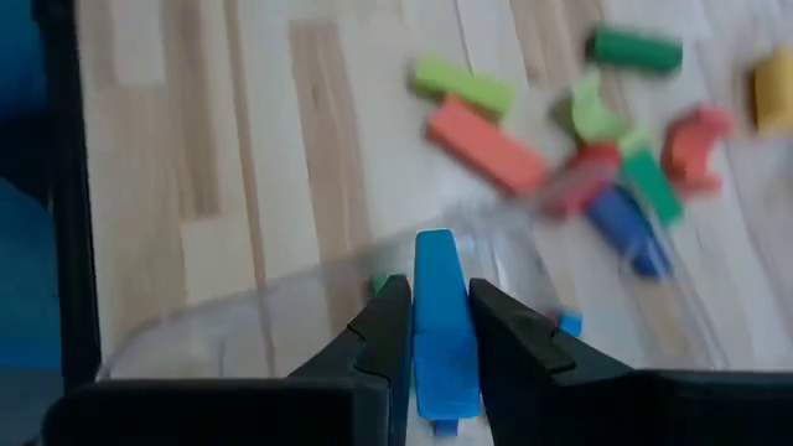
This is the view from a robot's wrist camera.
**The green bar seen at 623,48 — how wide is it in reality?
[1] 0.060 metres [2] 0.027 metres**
[2]

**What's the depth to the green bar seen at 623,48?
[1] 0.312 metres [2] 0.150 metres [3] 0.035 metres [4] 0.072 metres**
[1]

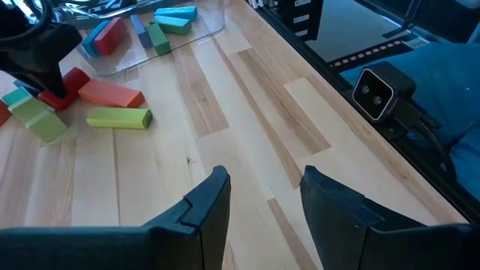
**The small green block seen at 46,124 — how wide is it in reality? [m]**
0.031 metres

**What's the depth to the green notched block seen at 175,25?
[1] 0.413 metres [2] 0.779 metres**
[1]

